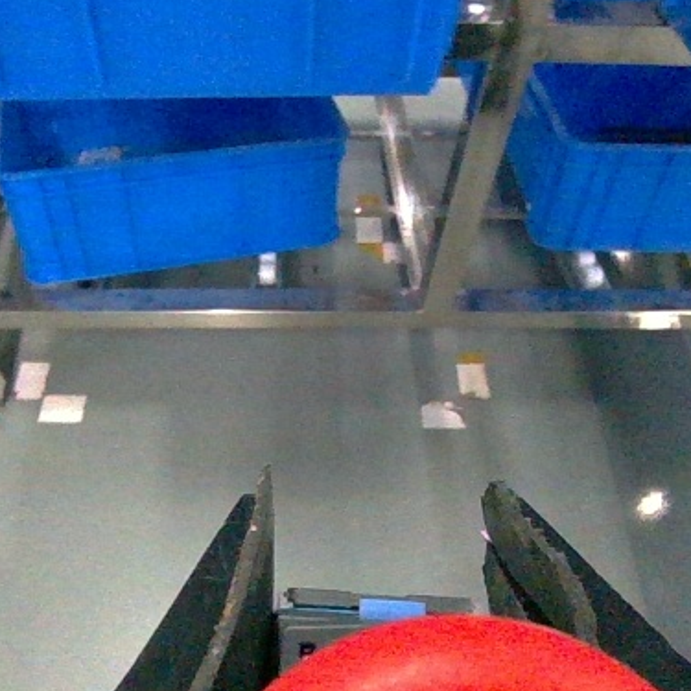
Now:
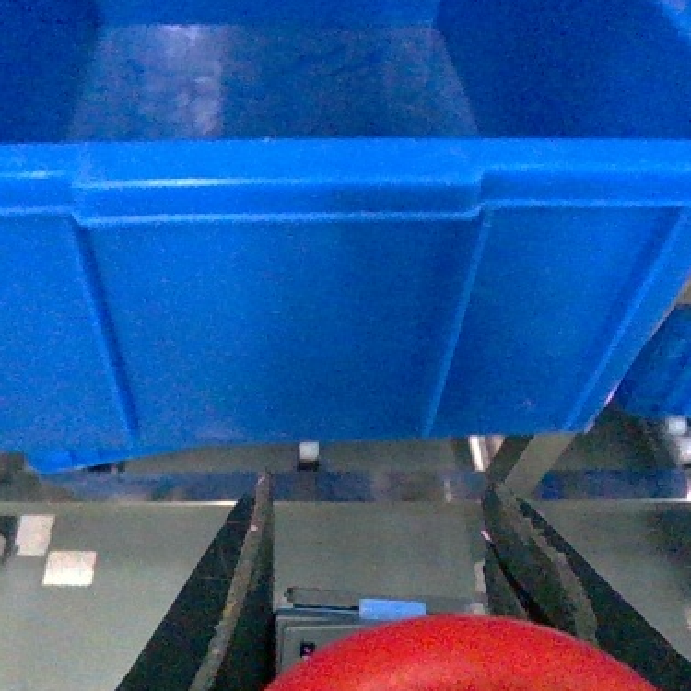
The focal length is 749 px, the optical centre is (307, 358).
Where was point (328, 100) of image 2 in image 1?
out of view
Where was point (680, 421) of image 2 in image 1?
[589, 255]
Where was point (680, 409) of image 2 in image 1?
[589, 244]
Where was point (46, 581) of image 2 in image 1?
[42, 419]
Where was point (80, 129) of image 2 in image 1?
out of view
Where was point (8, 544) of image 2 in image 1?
[8, 387]
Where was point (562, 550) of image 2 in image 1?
on the gripper
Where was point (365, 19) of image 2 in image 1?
out of view
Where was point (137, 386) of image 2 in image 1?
[104, 18]
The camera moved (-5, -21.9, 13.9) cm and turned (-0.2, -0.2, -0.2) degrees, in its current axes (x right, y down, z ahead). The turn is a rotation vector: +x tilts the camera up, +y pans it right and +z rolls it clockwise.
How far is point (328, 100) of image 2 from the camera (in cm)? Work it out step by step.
In image 1: out of view, so can't triangulate
Depth by eye: about 58.6 cm
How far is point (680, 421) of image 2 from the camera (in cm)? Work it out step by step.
In image 1: (589, 255)
Lens distortion: small
With the camera's turn undone = (589, 255) rotated by (0.2, 0.2, 0.2) degrees = (592, 253)
Parallax in y = 253 - 421 = -168 px
Pixels from centre = 253 - 358 = -105 px
Depth = (focal length * move down - pixels from centre * move ahead) / parallax = (749 * (-21.9) - (-105) * 13.9) / (-168) = (-16403.1 - (-1459.5)) / (-168) = -14943.6 / (-168) = 89.0 cm
